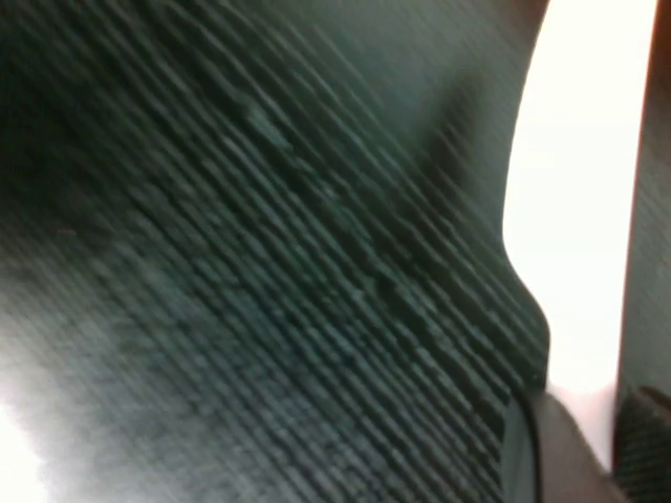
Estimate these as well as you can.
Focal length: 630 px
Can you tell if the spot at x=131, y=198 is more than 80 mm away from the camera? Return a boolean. true
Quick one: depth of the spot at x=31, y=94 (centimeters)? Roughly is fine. roughly 18 cm
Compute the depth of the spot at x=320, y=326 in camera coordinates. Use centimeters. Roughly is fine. roughly 18 cm
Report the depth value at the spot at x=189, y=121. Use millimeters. roughly 179 mm
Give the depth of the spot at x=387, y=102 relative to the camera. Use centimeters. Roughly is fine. roughly 18 cm
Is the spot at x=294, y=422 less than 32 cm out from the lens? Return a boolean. true
